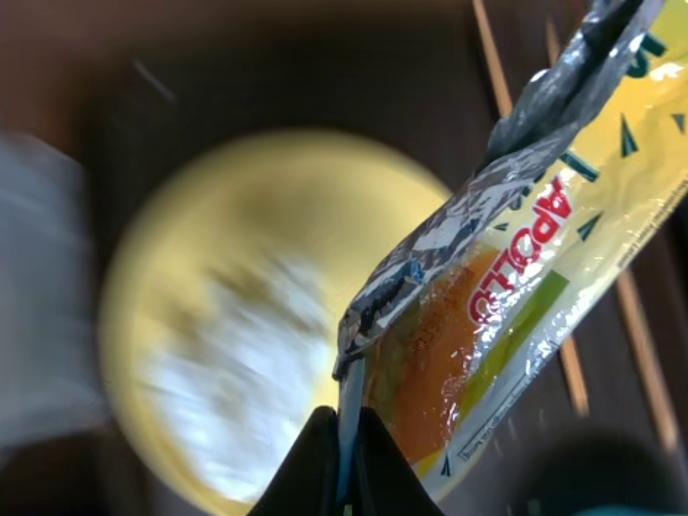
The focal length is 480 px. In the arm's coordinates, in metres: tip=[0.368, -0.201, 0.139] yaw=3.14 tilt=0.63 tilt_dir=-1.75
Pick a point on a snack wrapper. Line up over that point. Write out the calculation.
Snack wrapper: at (474, 300)
Spot straight below the gripper: (334, 431)
Offset right in the picture ≈ 0.029 m
Offset up in the picture ≈ 0.027 m
Picture right, in the arm's axes = (cos(yaw), sin(yaw)) = (cos(3.14), sin(3.14)) = (-1.000, 0.002)
Picture up, in the arm's axes = (-sin(yaw), cos(yaw)) = (-0.002, -1.000)
Move = offset right × picture right + offset up × picture up = 0.029 × (-1.000, 0.002) + 0.027 × (-0.002, -1.000) = (-0.029, -0.027) m
Target = tip + move = (0.368, -0.201) + (-0.029, -0.027) = (0.339, -0.228) m
Distance to move = √((-0.029)² + (-0.027)²) = 0.040 m
Lined up already (within 0.02 m)? 0.040 ≥ 0.02, so no
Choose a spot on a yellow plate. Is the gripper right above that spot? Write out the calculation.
Yellow plate: at (317, 195)
Spot straight below the gripper: (334, 431)
Offset right in the picture ≈ 0.007 m, after correcting for the viewing angle (in raw pixels, the point is left of the landing spot)
Offset up in the picture ≈ 0.093 m
Picture right, in the arm's axes = (cos(yaw), sin(yaw)) = (cos(3.14), sin(3.14)) = (-1.000, 0.002)
Picture up, in the arm's axes = (-sin(yaw), cos(yaw)) = (-0.002, -1.000)
Move = offset right × picture right + offset up × picture up = 0.007 × (-1.000, 0.002) + 0.093 × (-0.002, -1.000) = (-0.007, -0.093) m
Target = tip + move = (0.368, -0.201) + (-0.007, -0.093) = (0.361, -0.294) m
Distance to move = √((-0.007)² + (-0.093)²) = 0.093 m
Lined up (within 0.02 m)? 0.093 ≥ 0.02, so no
